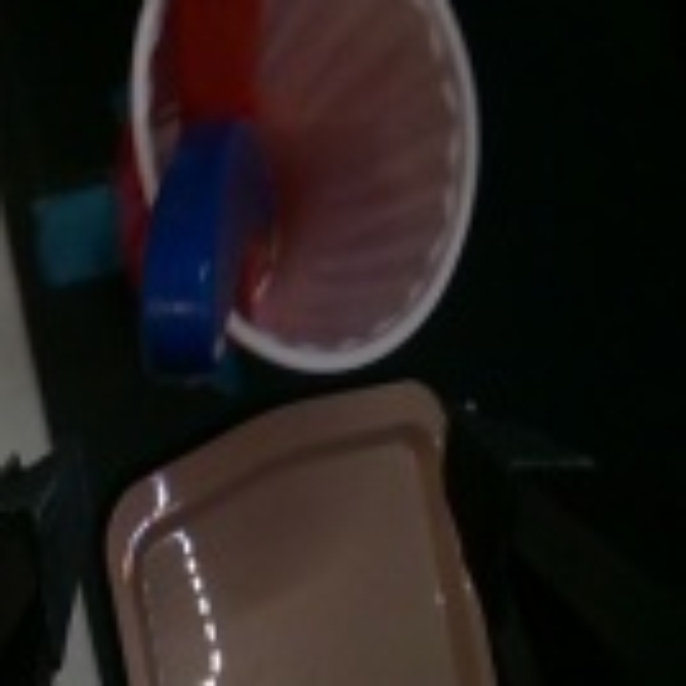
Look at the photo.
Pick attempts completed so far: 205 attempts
Q1. Compute the depth of the cup at x=314, y=130 in camera coordinates. Roughly is fine.
A1. approx. 30 cm

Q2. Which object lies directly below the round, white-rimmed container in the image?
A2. A brownish tray

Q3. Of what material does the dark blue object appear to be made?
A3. Glossy plastic

Q4. Camera distance of pixel x=84, y=340? Roughly is fine.
A4. approx. 29 cm

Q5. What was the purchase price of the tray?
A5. The purchase price of the tray cannot be determined from the photo.

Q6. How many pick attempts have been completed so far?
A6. A total of 205 pick attempts have been completed so far.

Q7. What depth does the camera see pixel x=325, y=406 at? Roughly is fine.
A7. approx. 33 cm

